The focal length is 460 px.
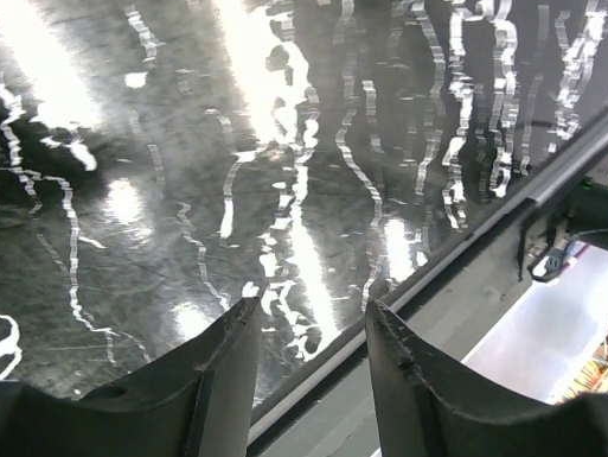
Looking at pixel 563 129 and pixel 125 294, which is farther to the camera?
pixel 563 129

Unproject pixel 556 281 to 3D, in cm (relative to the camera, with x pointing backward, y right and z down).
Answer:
(-56.0, 31.5, 6.6)

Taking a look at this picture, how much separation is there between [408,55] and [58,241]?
19.7cm

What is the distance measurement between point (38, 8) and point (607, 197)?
1.619 feet

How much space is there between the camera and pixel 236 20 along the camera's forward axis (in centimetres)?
18.7

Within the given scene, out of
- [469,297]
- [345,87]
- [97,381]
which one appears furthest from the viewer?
[469,297]

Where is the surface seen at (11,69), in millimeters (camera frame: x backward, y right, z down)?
(-146, -90, -49)

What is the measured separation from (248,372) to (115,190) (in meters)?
0.094

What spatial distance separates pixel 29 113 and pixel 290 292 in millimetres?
155

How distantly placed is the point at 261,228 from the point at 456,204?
0.180 metres

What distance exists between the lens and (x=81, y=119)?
16.3cm

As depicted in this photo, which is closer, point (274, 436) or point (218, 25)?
point (218, 25)

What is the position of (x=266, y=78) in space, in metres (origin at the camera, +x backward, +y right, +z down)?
(-0.204, -0.016, -0.065)

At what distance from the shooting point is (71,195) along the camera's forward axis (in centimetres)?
16.9

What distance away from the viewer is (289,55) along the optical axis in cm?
20.8

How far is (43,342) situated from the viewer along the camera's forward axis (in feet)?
0.593

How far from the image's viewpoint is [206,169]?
7.92 inches

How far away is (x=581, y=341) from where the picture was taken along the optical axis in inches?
31.43

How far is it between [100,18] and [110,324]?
0.118 meters

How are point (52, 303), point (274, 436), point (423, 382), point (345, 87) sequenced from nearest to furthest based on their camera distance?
point (423, 382), point (52, 303), point (345, 87), point (274, 436)

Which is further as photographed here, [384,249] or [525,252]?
[525,252]

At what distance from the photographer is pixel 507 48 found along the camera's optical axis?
1.039 ft

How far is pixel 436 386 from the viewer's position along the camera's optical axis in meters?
0.079
